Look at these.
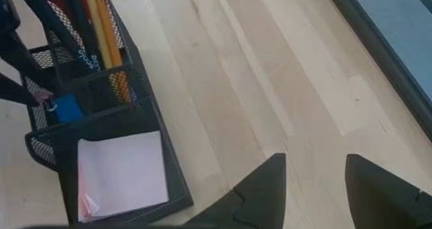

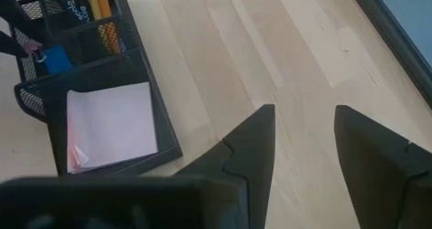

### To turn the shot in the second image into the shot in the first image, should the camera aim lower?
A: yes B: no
B

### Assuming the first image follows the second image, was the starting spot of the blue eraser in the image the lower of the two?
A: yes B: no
B

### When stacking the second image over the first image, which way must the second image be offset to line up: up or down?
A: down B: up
A

